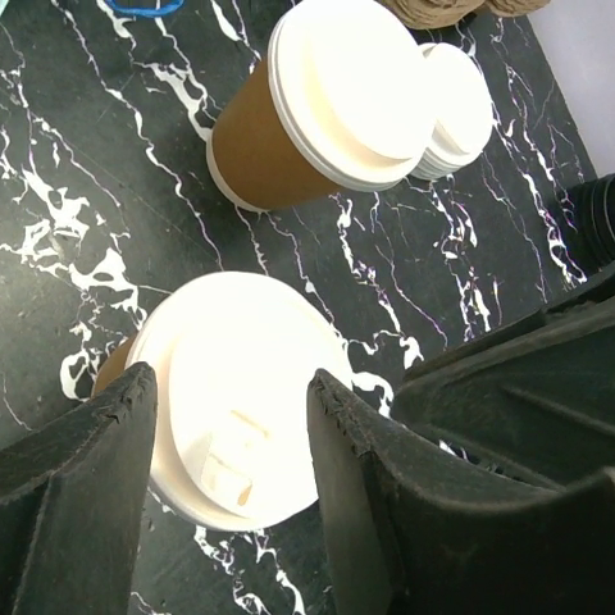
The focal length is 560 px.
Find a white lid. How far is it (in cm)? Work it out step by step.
Position in the image: (244, 385)
Endpoints: (195, 521), (266, 275)
Size in pixels = sqrt((266 - 195)^2 + (521 - 275)^2) = 256 px
True size: about 8.7 cm
Distance = focal length * true size / size in pixels = 560 * 8.7 / 256 = 19.0 cm
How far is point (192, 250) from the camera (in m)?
0.30
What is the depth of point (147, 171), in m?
0.29
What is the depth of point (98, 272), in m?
0.27
